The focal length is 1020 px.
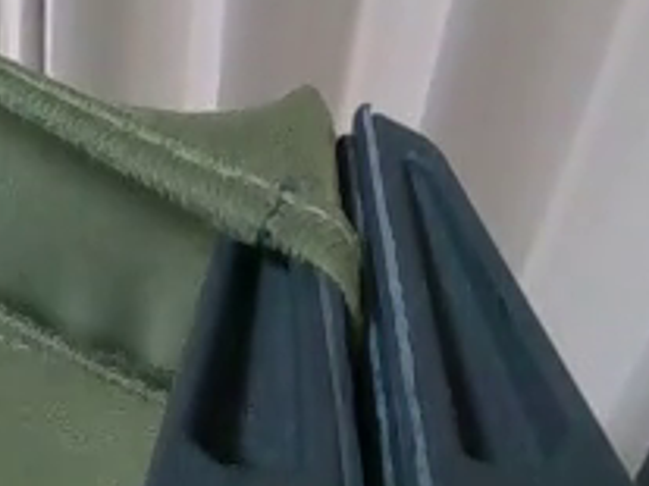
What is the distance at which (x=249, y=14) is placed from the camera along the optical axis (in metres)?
0.775

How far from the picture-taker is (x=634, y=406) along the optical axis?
0.896 meters

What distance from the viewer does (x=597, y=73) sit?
719mm

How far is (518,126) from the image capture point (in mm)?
765

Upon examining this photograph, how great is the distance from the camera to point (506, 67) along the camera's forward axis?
2.442 feet

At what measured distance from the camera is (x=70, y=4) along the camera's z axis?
2.731 ft

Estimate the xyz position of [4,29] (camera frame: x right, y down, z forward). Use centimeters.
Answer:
(-29.8, -19.9, 92.9)

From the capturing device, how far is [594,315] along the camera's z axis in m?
0.859

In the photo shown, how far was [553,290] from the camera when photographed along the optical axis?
857 mm

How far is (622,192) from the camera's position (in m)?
0.781

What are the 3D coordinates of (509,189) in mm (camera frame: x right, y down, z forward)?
(143, -42, 803)
